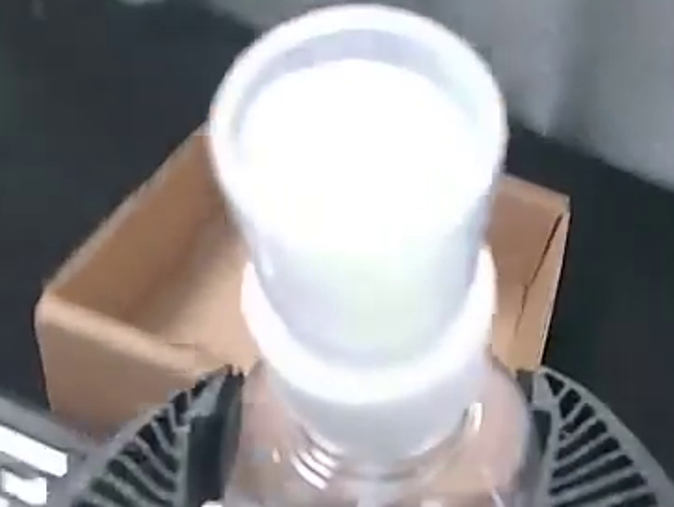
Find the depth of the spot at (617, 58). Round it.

45 cm

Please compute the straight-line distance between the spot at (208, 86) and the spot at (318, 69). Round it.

37 cm

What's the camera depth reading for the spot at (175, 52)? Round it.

46 cm

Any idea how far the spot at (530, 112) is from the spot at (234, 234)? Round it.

19 cm

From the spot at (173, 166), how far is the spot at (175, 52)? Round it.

14 cm

